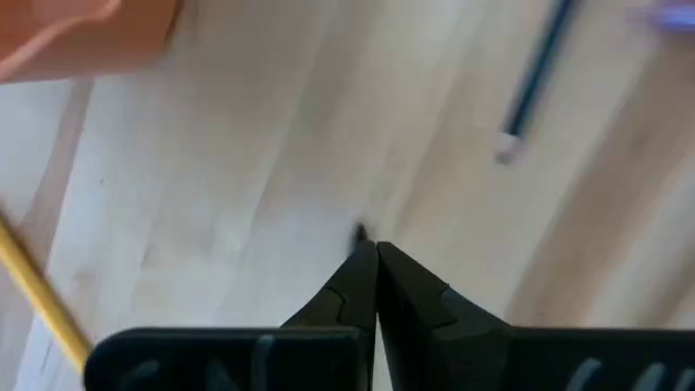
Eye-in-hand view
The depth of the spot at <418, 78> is 0.157m.
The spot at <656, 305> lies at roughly 0.180m from the camera.
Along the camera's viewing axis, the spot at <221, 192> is 0.169m out.
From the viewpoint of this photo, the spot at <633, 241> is 0.173m away.
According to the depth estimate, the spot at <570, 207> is 0.170m from the camera.
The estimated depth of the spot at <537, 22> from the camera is 0.152m.
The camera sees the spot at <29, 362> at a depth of 0.188m.
